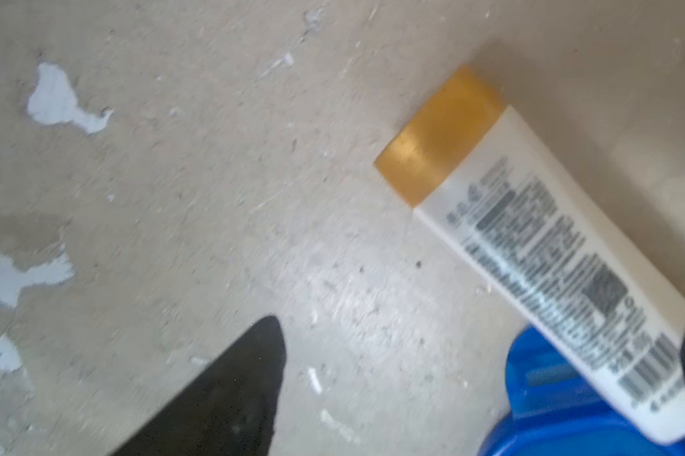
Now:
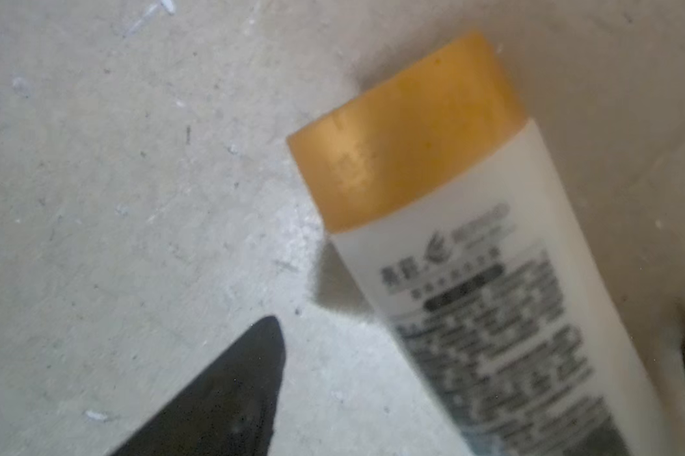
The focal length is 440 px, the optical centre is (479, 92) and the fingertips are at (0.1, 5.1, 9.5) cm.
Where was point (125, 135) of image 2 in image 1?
[249, 146]
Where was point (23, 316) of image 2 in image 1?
[152, 283]
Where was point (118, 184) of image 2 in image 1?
[239, 181]
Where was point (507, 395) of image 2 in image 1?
[538, 266]
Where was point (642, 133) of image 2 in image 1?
[591, 137]
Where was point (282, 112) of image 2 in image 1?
[360, 129]
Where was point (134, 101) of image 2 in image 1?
[258, 123]
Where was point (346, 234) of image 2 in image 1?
[420, 205]
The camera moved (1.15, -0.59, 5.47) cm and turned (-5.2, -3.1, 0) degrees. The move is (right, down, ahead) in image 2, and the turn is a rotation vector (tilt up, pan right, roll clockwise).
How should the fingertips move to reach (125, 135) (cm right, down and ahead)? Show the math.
Same point in image 1: (249, 146)
Lens distortion: small
Without the rotation = (249, 146) rotated by (5.2, 3.1, 0) degrees = (280, 105)
Shift in x = 280 - 125 = 155 px
Pixels from centre = 280 - 479 = -199 px
Depth = (focal length * move right - pixels from centre * move ahead) / shift = (440 * 1.15 - (-199) * 5.47) / 155 = (506 - (-1088.53)) / 155 = 1594.53 / 155 = 10.3 cm
Right of the camera = (x - centre x) * depth / focal length = (125 - 479) * 10.3 / 440 = -8.3 cm
Down from the camera = (y - centre y) * depth / focal length = (135 - 92) * 10.3 / 440 = 1.0 cm
From the fingertips = (right, down, depth) - fingertips = (-8.3, 1.0, 10.3) - (0.1, 5.1, 9.5) = (-8.4, -4.1, 0.8) cm
Between the fingers? no
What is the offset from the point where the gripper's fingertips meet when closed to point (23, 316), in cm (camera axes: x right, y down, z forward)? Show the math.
Same point in image 1: (152, 283)
Lens distortion: small
Without the rotation = (152, 283) rotated by (5.2, 3.1, 0) degrees = (198, 231)
Shift in x = 198 - 23 = 175 px
Pixels from centre = 198 - 479 = -281 px
Depth = (focal length * move right - pixels from centre * move ahead) / shift = (440 * 1.15 - (-281) * 5.47) / 175 = (506 - (-1537.07)) / 175 = 2043.07 / 175 = 11.7 cm
Right of the camera ≈ -12.2 cm
Down from the camera ≈ 5.6 cm
From the fingertips = (right, down, depth) - fingertips = (-12.2, 5.6, 11.7) - (0.1, 5.1, 9.5) = (-12.3, 0.5, 2.2) cm
Between the fingers? no
